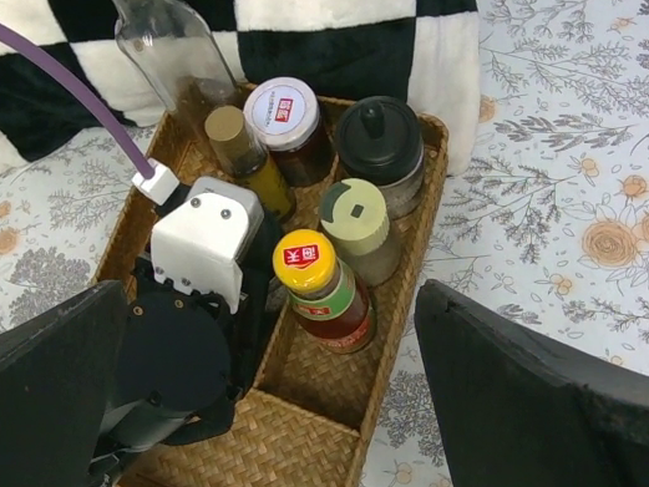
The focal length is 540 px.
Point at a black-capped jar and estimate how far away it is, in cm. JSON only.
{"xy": [376, 133], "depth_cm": 37.8}
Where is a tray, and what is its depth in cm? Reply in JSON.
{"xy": [282, 465], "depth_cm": 42.7}
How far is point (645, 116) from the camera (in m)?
0.458
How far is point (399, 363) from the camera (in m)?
0.435
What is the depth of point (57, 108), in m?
0.529
